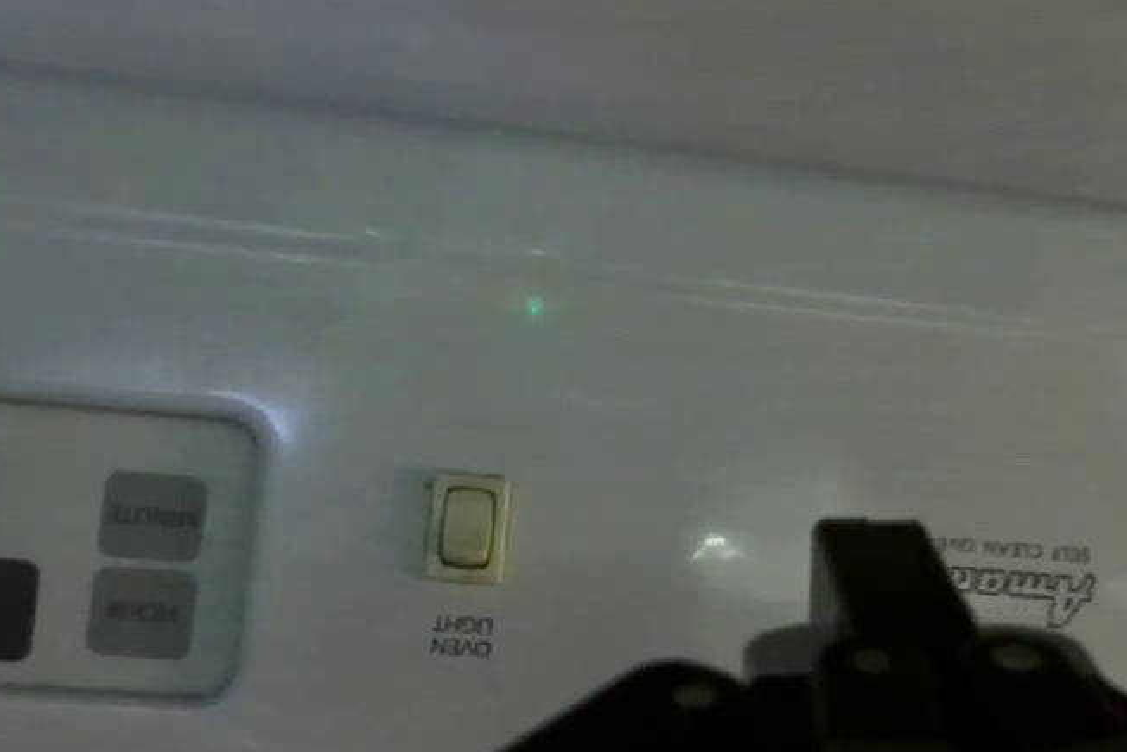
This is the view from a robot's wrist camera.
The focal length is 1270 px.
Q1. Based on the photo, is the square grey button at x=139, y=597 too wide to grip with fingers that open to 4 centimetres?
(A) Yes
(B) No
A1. (B)

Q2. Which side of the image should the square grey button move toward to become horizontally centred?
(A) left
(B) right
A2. (B)

